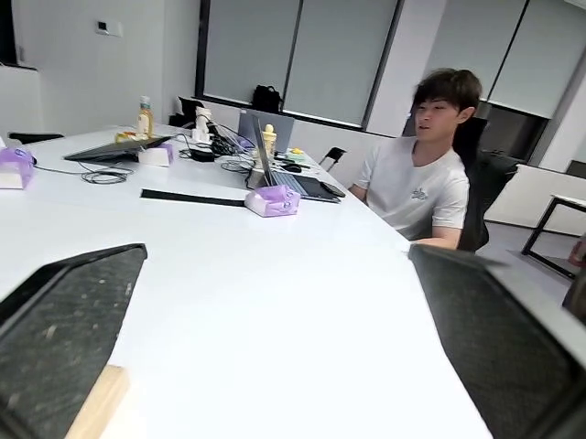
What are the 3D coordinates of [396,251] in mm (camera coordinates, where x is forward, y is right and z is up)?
(577, 224, -34)

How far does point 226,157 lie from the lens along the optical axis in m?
1.128

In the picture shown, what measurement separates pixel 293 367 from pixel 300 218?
42.8 centimetres

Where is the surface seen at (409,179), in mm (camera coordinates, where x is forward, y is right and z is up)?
(1017, 445, 204)

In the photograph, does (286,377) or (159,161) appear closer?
(286,377)

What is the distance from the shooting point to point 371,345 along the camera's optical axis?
1.032 feet

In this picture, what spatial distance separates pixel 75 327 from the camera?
64mm

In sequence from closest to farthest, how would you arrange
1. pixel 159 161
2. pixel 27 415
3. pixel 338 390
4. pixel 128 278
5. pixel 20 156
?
1. pixel 27 415
2. pixel 128 278
3. pixel 338 390
4. pixel 20 156
5. pixel 159 161

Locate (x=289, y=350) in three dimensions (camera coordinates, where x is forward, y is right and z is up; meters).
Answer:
(0.288, 0.002, -0.120)

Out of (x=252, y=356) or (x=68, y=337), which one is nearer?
(x=68, y=337)

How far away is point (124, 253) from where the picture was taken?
8.4 cm

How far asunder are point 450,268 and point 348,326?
28.1 cm

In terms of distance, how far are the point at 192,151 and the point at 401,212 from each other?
0.812 metres

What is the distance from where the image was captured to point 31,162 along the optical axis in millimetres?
575

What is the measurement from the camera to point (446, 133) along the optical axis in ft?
3.084

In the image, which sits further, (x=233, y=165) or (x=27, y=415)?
(x=233, y=165)

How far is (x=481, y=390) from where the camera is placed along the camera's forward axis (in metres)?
0.065

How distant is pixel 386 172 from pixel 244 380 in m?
1.001

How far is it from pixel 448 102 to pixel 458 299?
3.478 feet

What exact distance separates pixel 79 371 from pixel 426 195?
108.0cm

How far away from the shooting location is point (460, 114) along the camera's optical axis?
918 mm

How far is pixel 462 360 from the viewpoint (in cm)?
7.1

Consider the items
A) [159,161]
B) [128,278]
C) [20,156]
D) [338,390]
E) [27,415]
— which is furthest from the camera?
[159,161]
